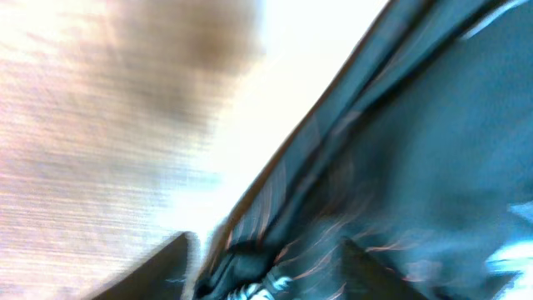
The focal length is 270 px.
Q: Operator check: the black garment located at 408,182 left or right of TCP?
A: I'm going with right.
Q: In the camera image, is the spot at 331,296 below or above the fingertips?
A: The spot at 331,296 appears below the fingertips in the camera image.
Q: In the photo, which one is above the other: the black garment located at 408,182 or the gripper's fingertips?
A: The black garment located at 408,182 appears above the gripper's fingertips in the photo.
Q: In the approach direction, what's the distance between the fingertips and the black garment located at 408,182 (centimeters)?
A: 5.2 cm ahead.
